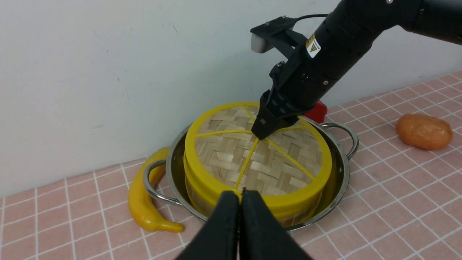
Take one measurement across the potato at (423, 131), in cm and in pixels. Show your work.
Actual size ≈ 6.3 cm
Edge pixels: (419, 148), (428, 115)
Apparent size = √((428 - 419)² + (148 - 115)²) = 34 px
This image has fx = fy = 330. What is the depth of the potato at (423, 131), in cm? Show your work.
Depth = focal length × actual size / apparent size = 330 × 6.3 / 34 = 61.1 cm
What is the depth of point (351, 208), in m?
0.516
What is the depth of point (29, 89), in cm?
44.0
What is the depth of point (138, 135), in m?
0.561
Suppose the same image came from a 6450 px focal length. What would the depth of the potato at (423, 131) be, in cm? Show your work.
Depth = focal length × actual size / apparent size = 6450 × 6.3 / 34 = 1195.1 cm
